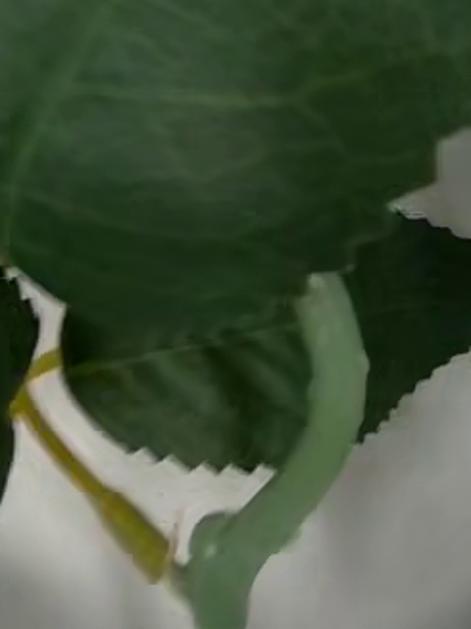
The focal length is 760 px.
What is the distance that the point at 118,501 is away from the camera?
0.108 metres

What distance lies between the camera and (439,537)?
4.27 inches

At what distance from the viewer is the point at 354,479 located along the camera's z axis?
106mm

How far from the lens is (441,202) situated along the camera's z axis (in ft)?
0.312

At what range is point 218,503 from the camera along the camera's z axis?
0.108m

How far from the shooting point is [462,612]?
111 mm

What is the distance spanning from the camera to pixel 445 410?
0.103 m

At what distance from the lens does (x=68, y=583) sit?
0.113 m

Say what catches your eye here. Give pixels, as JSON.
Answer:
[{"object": "smooth pale plastic stem", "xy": [268, 504]}]
